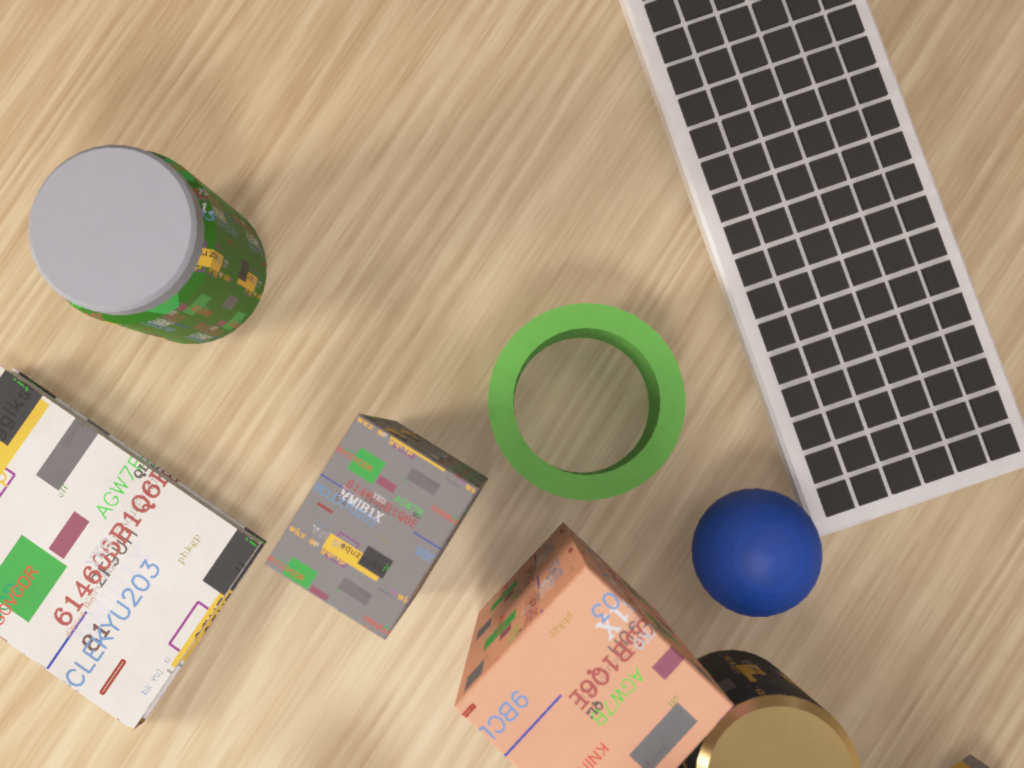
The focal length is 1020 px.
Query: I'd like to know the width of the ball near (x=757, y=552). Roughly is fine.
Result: About 6 cm.
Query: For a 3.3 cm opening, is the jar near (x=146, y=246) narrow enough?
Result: No.
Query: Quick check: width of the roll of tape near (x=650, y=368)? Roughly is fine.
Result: About 10 cm.
